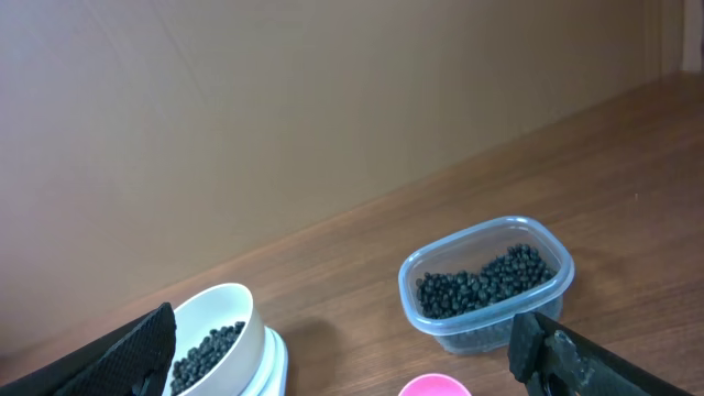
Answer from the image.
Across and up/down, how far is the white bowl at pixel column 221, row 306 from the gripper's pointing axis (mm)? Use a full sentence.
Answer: It's 176 millimeters to the left and 268 millimeters down in the gripper's frame.
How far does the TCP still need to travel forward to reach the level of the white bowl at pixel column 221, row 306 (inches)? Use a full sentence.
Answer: Along the gripper's pointing direction, the white bowl at pixel column 221, row 306 lies ahead of the fingertips by 12 inches.
